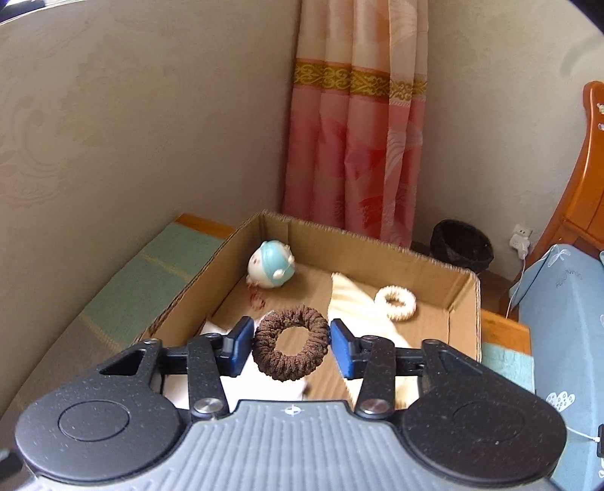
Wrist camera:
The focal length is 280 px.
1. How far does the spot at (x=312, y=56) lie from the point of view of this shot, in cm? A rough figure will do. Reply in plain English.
Along the camera's viewing axis, the spot at (x=312, y=56) is 53 cm out.
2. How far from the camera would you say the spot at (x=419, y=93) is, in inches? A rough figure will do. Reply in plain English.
From the lens, the spot at (x=419, y=93) is about 23 in away.
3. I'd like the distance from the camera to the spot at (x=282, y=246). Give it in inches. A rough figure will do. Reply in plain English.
Measured from the camera, the spot at (x=282, y=246) is 12 in away.
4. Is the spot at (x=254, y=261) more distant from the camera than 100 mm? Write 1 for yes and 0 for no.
1
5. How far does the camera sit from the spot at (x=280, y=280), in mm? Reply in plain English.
The range from the camera to the spot at (x=280, y=280) is 291 mm.
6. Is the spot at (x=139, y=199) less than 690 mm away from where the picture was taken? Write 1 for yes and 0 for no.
1
